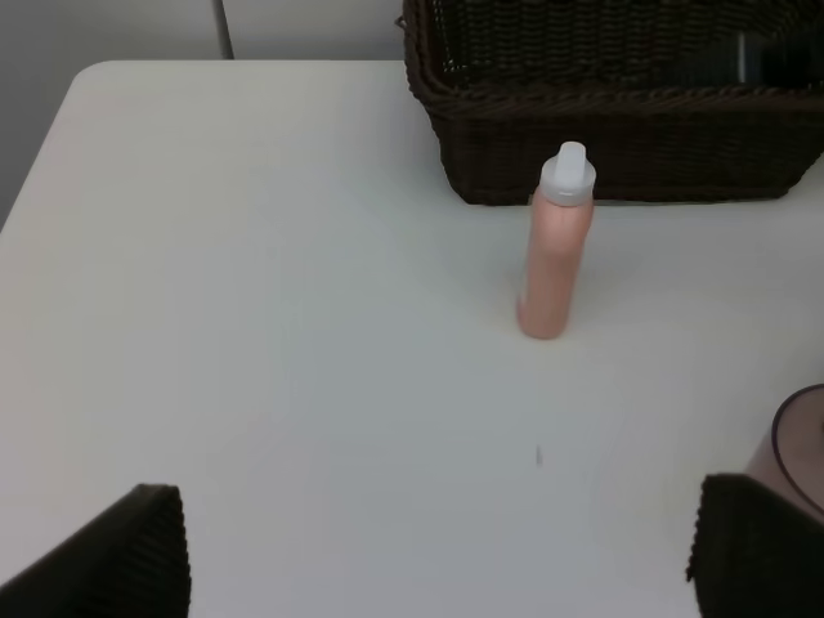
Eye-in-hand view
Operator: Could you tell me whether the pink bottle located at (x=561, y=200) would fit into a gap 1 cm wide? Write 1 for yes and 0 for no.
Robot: 0
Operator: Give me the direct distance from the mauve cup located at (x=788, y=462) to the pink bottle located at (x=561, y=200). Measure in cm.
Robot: approximately 15.9 cm
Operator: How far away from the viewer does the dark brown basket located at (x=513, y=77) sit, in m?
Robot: approximately 0.623 m
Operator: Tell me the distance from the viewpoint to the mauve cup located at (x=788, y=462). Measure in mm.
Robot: approximately 322 mm
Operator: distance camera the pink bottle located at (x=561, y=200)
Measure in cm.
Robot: approximately 39.3 cm
